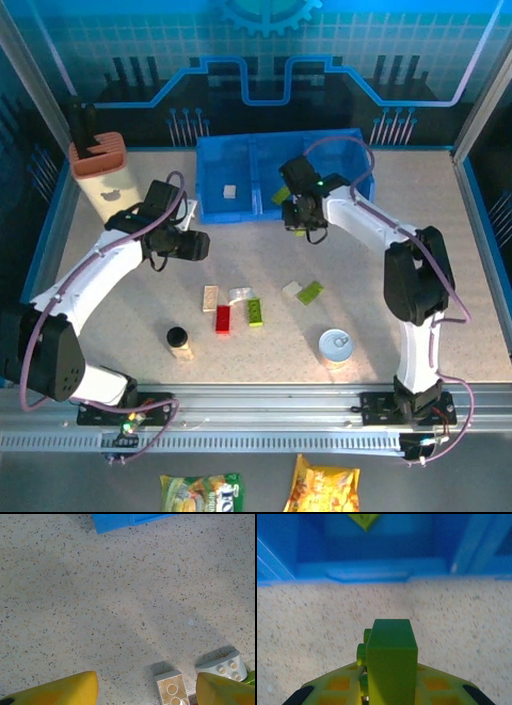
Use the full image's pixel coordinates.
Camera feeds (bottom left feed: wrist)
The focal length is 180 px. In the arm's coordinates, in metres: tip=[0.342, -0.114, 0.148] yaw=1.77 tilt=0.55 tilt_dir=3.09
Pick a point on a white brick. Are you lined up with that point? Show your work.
White brick: pixel (225, 667)
Where the gripper would land: (131, 649)
Gap right in the image: about 0.116 m
Gap up in the image: about -0.021 m
Image right, in the arm's axes = (cos(yaw), sin(yaw)) = (cos(1.77), sin(1.77)) = (-0.198, 0.980)
Image up, in the arm's axes = (-sin(yaw), cos(yaw)) = (-0.980, -0.198)
Move = gap right * image right + gap up * image up = 0.116 * (-0.198, 0.980) + (-0.021) * (-0.980, -0.198) = (-0.002, 0.118) m
Target = tip + move = (0.342, -0.114) + (-0.002, 0.118) = (0.340, 0.004) m
Length of the move = sqrt((-0.002)^2 + 0.118^2) = 0.118 m
Lined up (within 0.02 m)? 0.118 >= 0.02, so no
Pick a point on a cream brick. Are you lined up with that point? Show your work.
Cream brick: pixel (173, 702)
Where the gripper would land: (131, 649)
Gap right in the image: about 0.049 m
Gap up in the image: about -0.060 m
Image right, in the arm's axes = (cos(yaw), sin(yaw)) = (cos(1.77), sin(1.77)) = (-0.198, 0.980)
Image up, in the arm's axes = (-sin(yaw), cos(yaw)) = (-0.980, -0.198)
Move = gap right * image right + gap up * image up = 0.049 * (-0.198, 0.980) + (-0.060) * (-0.980, -0.198) = (0.049, 0.060) m
Target = tip + move = (0.342, -0.114) + (0.049, 0.060) = (0.391, -0.054) m
Length of the move = sqrt(0.049^2 + 0.060^2) = 0.077 m
Lined up (within 0.02 m)? 0.077 >= 0.02, so no
